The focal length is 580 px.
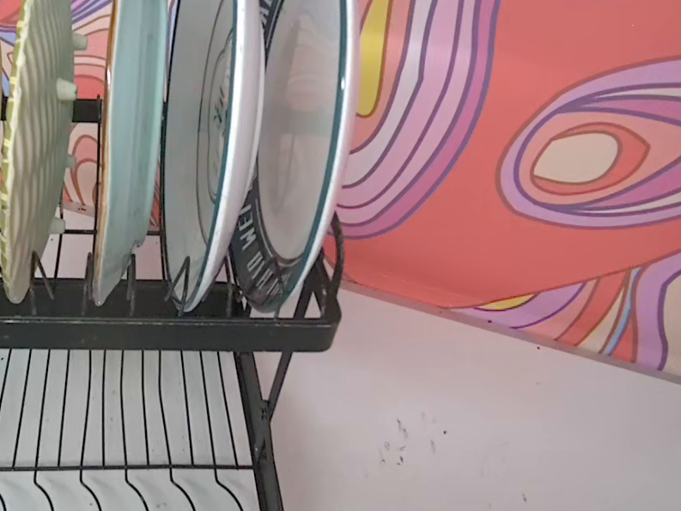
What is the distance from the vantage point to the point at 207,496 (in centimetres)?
43.3

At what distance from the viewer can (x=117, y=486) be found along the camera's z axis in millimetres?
415

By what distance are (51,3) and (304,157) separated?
0.429 ft

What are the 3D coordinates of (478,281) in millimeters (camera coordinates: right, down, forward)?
(135, 26, 708)

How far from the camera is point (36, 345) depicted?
0.769 ft

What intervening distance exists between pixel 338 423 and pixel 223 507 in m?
0.14

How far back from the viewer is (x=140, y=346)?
253 mm

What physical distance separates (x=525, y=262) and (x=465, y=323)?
82 millimetres

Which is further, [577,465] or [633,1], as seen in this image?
[577,465]

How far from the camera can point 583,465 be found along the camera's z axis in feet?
1.95

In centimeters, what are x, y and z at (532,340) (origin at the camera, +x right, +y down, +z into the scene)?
(18.9, 8.5, 72.3)

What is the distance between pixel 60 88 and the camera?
0.767ft

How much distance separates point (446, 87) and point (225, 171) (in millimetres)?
419

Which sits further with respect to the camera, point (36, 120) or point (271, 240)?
point (271, 240)

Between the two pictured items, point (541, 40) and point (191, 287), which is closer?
point (191, 287)

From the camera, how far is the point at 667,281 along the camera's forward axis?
0.69 meters

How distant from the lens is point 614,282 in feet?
2.28
